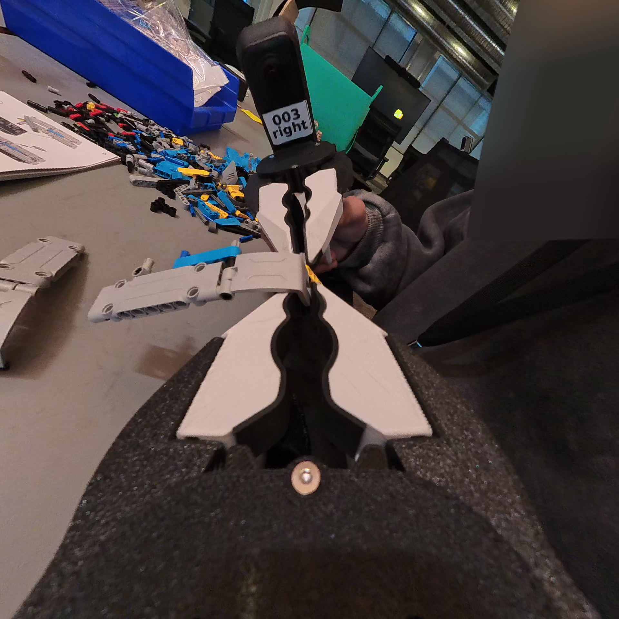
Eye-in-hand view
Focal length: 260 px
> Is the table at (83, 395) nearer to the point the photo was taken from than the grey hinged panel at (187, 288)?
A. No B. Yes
A
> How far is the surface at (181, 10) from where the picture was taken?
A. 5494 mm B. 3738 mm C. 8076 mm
B
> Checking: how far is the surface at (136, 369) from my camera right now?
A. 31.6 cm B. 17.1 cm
B
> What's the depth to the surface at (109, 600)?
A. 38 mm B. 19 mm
A
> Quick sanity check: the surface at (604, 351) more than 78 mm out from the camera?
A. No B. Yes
B
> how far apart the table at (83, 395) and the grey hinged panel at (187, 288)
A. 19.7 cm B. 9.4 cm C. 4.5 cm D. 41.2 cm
B
